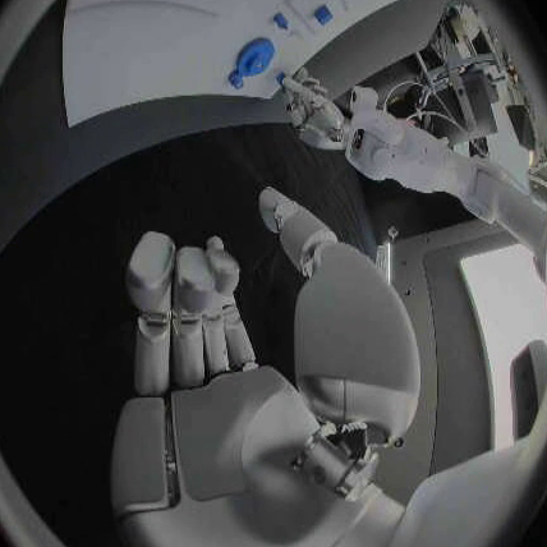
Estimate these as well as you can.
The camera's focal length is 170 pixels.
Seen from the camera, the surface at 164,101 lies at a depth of 16.2 centimetres.
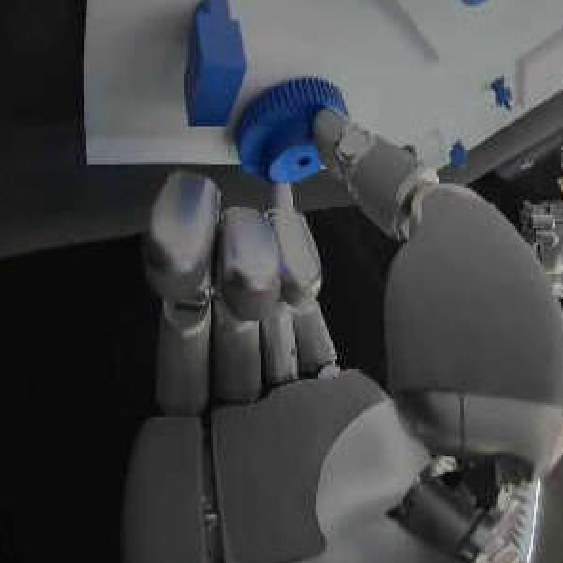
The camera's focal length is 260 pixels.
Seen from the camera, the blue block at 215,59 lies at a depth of 5.6 centimetres.
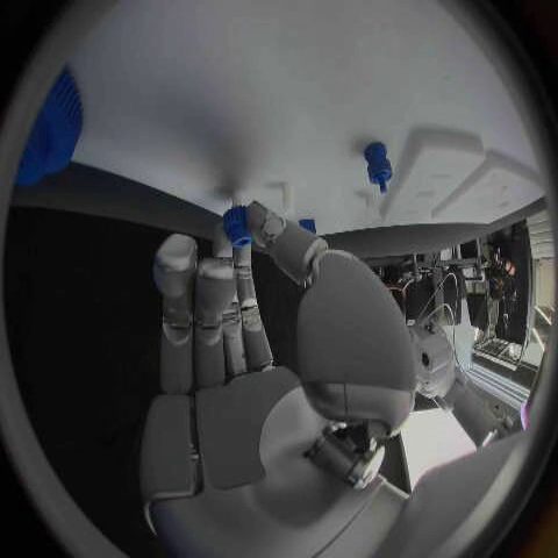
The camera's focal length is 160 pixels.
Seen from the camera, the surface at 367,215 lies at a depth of 16.6 centimetres.
